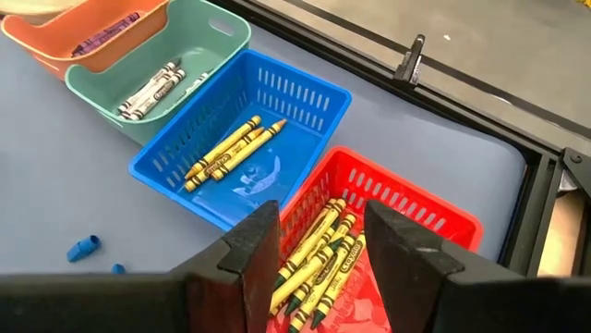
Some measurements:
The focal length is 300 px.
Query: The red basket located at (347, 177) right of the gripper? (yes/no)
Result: Yes.
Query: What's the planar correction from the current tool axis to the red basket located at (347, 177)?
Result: Right: 3.1 cm; down: 3.6 cm.
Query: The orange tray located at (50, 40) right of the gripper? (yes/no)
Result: No.
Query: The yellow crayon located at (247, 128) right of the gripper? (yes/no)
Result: No.
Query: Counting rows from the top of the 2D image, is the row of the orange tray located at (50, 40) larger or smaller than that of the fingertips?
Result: Smaller.
